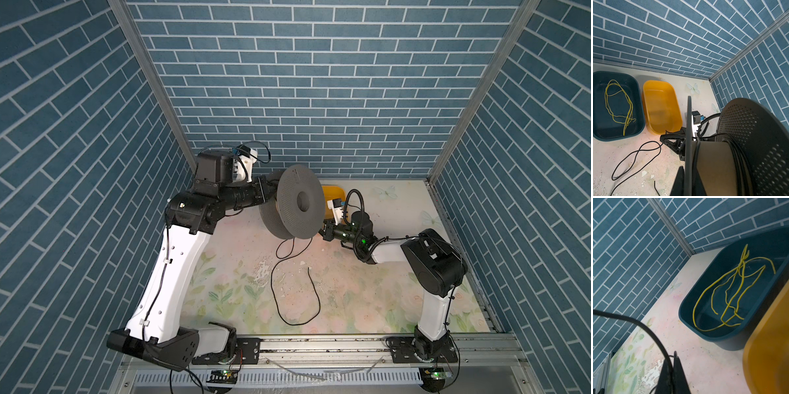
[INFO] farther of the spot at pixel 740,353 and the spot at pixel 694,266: spot at pixel 694,266
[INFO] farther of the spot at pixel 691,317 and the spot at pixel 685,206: spot at pixel 685,206
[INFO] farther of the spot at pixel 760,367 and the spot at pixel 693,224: spot at pixel 693,224
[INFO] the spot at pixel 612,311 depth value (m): 0.52
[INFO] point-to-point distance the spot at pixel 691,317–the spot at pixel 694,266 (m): 0.32
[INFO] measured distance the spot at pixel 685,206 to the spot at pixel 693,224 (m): 0.08
